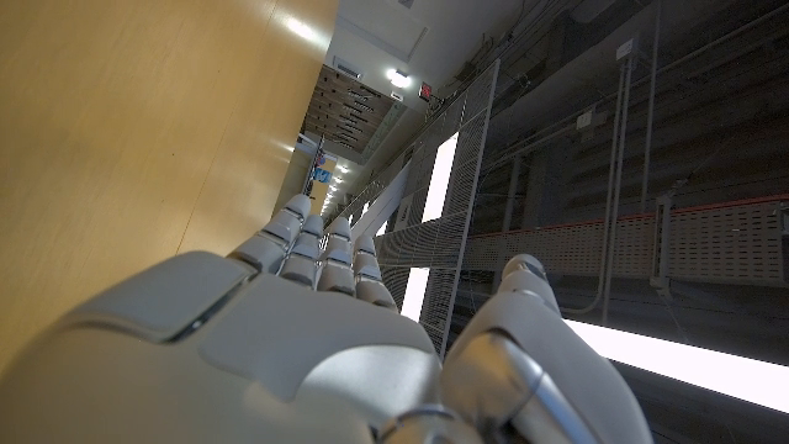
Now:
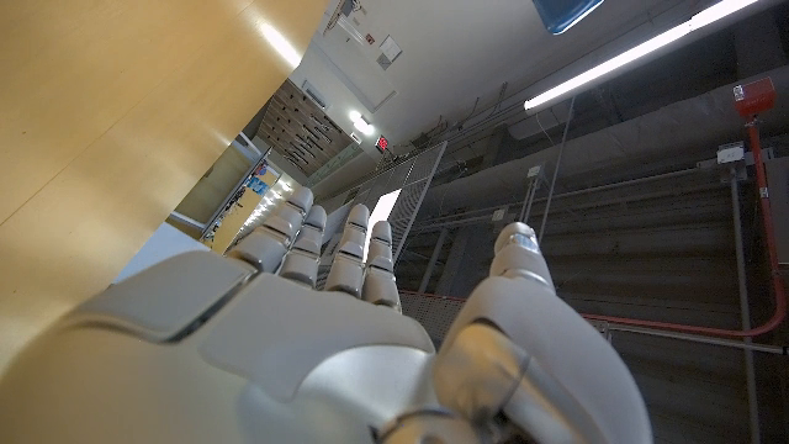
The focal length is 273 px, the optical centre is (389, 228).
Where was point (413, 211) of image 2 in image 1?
[478, 150]
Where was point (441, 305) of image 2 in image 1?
[532, 237]
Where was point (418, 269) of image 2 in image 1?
[495, 210]
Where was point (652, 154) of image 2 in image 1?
out of view
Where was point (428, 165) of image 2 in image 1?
[483, 95]
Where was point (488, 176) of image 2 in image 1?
[560, 80]
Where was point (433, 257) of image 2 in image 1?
[510, 192]
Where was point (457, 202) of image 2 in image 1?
[526, 124]
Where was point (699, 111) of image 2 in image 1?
out of view
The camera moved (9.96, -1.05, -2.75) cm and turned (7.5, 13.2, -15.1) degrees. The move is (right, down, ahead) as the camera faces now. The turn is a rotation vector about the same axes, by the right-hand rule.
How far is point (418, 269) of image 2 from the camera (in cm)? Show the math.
In image 1: (495, 210)
Lens distortion: small
Corrected for the turn = (495, 210) rotated by (-7.5, -13.2, 15.1) degrees = (425, 264)
Parallax in x = 425 - 418 = 7 px, too small to triangulate
Depth: about 383.8 cm
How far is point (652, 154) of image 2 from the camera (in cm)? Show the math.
In image 1: out of view, so can't triangulate
Depth: about 258.6 cm
